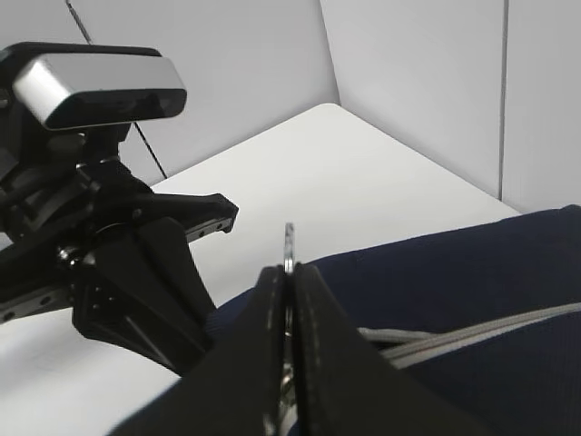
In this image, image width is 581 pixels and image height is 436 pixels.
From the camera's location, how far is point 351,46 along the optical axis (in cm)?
71.0

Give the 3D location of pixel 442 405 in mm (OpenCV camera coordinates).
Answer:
(21, 28, 62)

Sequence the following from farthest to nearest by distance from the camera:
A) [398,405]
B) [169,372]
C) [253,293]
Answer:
[169,372] → [253,293] → [398,405]

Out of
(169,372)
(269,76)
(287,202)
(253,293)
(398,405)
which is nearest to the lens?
(398,405)

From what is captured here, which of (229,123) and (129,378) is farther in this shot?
(229,123)

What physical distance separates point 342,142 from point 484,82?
28.6 centimetres

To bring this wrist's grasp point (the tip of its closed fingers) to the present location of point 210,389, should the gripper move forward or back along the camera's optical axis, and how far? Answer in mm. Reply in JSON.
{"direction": "back", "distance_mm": 55}

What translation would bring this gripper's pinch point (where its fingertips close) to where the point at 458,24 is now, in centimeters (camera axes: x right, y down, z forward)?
(17.1, -20.7, 33.9)

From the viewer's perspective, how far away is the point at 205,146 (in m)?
0.80

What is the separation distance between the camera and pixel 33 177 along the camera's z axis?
0.735 feet

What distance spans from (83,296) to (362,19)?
0.56 m

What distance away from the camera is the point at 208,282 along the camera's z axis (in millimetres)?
553

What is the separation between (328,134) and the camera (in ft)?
2.47

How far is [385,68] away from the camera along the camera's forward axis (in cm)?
63.8

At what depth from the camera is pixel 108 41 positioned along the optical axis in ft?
2.15

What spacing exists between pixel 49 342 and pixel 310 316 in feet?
1.87

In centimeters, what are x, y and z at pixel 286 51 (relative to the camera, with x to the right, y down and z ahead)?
(-1.1, -26.0, 77.3)

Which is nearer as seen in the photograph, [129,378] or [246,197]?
[129,378]

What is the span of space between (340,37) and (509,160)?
37.1 centimetres

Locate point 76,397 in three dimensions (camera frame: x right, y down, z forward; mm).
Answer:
(-227, 206, 473)

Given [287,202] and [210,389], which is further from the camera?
[287,202]

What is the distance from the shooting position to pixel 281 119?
2.733 ft

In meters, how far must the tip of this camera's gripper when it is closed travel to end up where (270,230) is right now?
0.48

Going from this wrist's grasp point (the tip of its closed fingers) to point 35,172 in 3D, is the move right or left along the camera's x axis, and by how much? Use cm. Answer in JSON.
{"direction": "left", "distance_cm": 12.7}

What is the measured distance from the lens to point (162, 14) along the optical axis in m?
0.67

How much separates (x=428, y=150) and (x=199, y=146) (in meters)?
0.39

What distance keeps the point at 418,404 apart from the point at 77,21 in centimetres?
70.9
